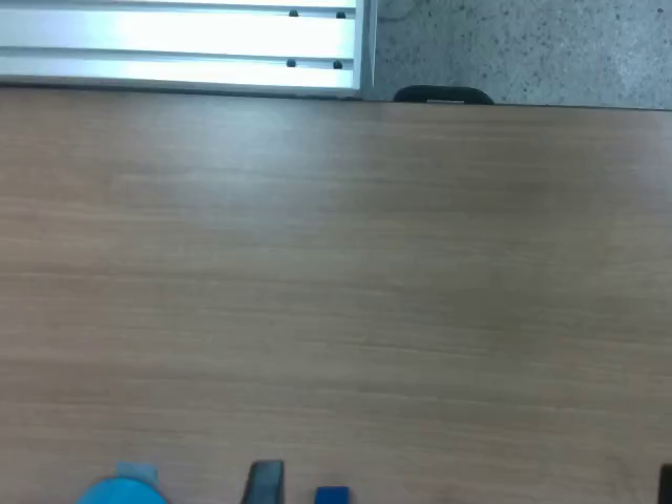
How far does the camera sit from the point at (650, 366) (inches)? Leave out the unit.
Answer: 18.9
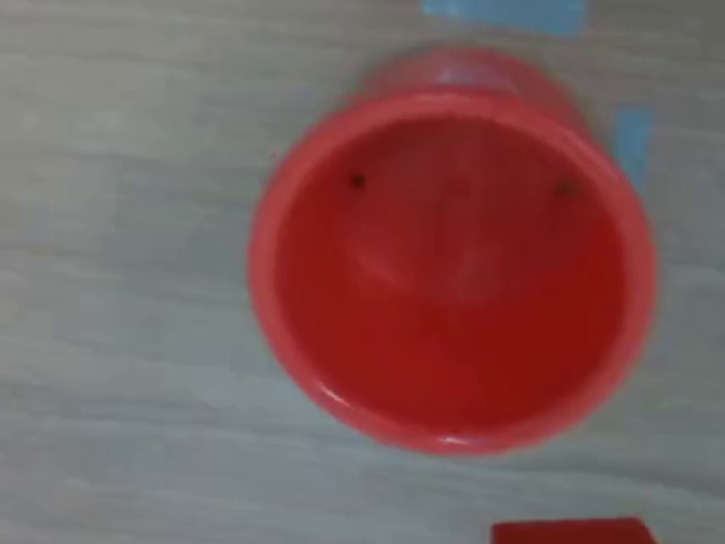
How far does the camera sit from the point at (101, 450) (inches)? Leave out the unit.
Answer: 15.0
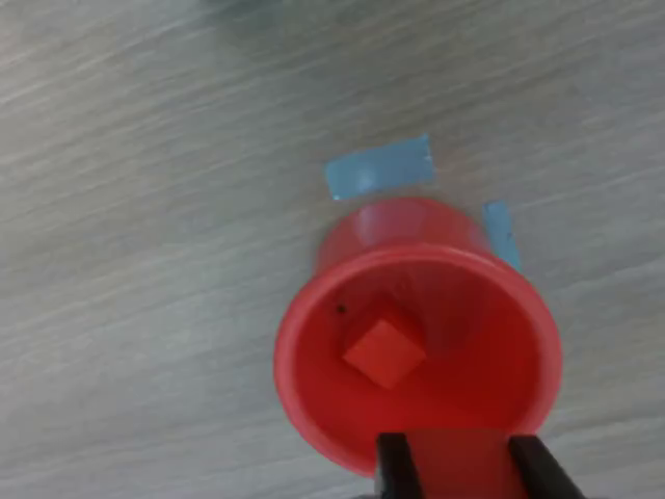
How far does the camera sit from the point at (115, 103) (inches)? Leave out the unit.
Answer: 10.0
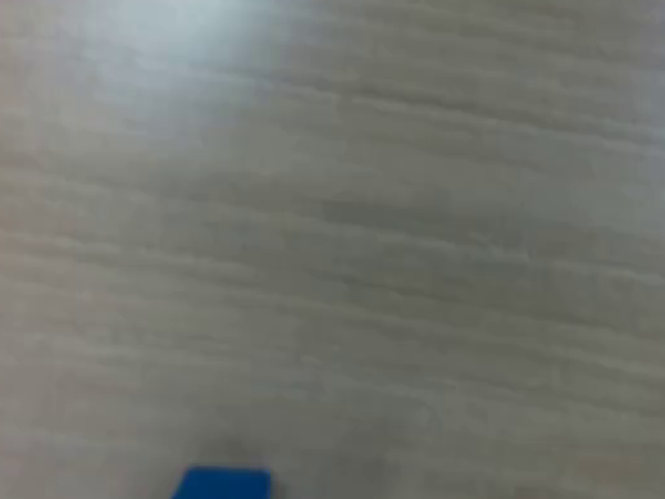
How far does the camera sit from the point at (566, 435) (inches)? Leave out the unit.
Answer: 9.2
